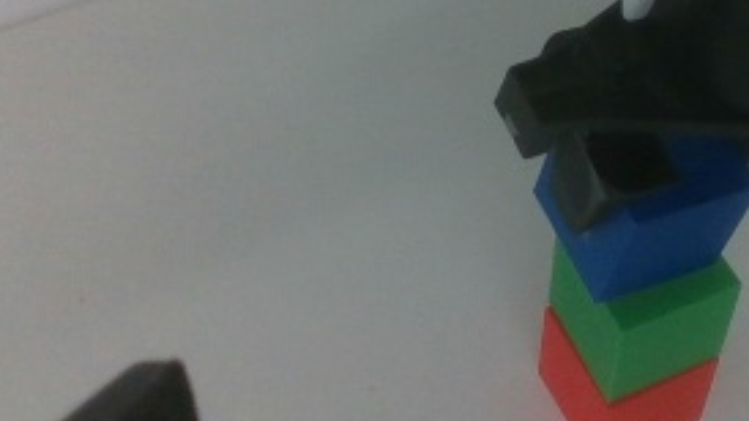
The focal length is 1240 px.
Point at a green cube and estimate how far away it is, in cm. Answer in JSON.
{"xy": [649, 334], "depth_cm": 43.3}
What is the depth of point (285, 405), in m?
0.53
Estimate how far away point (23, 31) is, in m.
0.67
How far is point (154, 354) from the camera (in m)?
0.54
